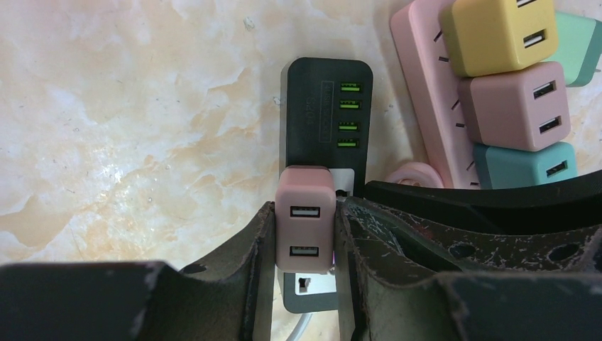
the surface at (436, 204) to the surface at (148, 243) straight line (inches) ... 7.0
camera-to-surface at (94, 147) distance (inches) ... 7.1
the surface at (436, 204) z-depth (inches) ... 5.8
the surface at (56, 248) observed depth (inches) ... 7.5
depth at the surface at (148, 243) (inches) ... 7.9
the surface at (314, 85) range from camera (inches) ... 6.6
